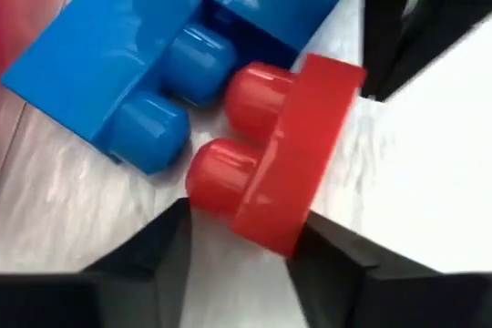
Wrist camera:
Operator: If the picture were rotated 270 degrees clockwise, would the blue block at pixel x=133, y=64 appear below or above the red block at pixel x=292, y=147?
Robot: below
Operator: Turn the picture a quarter turn clockwise: would the red block at pixel x=292, y=147 be above or below the blue block at pixel x=133, y=64?
Robot: below
